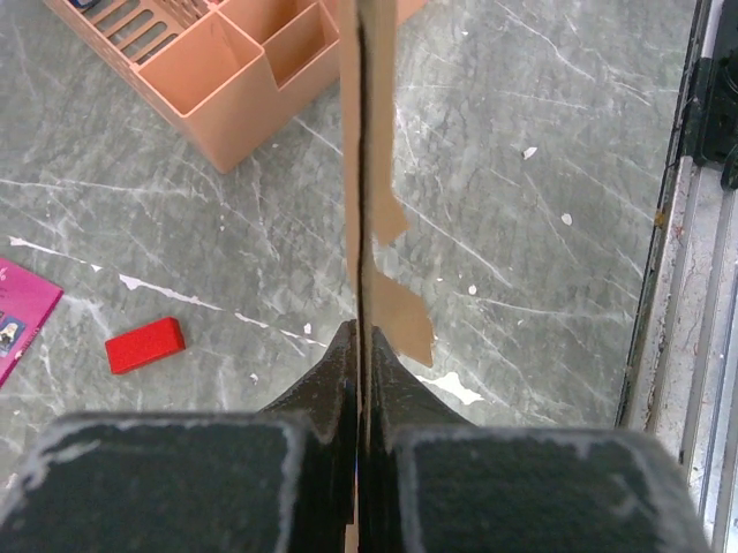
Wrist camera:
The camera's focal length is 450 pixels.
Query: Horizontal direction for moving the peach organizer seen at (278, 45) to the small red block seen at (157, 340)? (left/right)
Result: Left
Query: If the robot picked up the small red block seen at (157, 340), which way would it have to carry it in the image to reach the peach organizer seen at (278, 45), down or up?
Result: Up
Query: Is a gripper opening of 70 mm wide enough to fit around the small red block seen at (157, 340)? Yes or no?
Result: Yes
